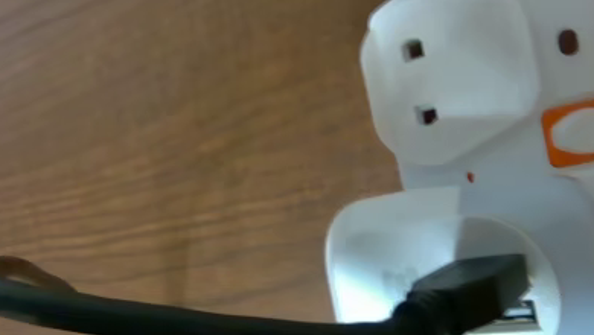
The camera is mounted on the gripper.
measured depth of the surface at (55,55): 10.6 in
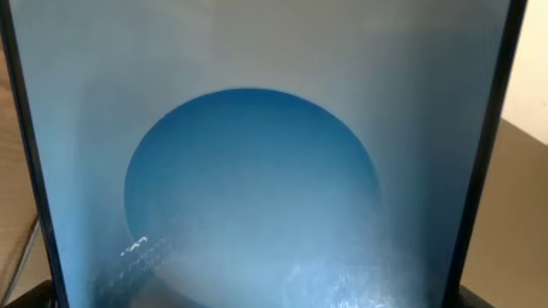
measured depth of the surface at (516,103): 28.9 in
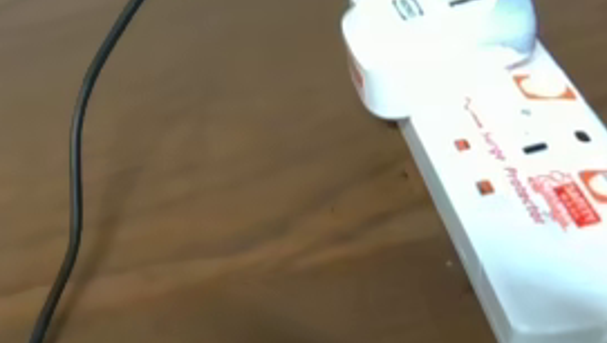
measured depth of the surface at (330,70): 14.1 in
